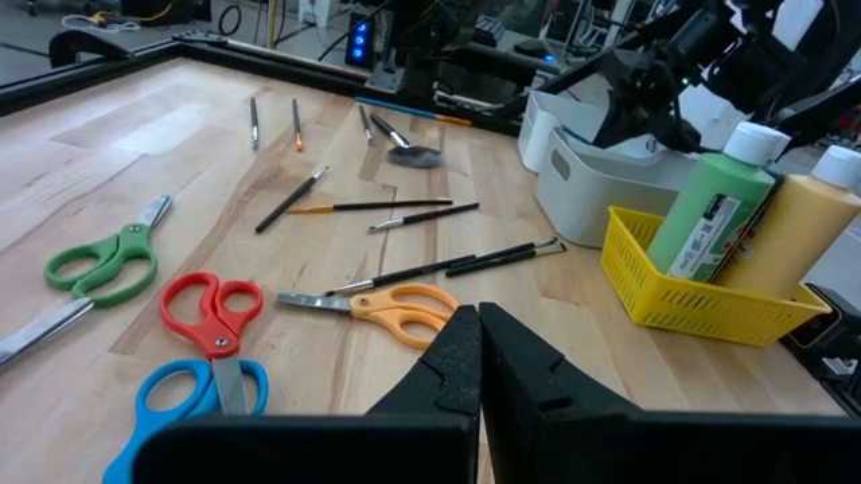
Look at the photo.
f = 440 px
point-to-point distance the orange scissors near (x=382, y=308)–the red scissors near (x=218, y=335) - 4in
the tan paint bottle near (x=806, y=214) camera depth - 12in
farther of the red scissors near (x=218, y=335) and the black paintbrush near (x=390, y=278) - the black paintbrush
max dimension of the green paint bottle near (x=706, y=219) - 5in
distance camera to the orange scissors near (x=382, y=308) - 12in
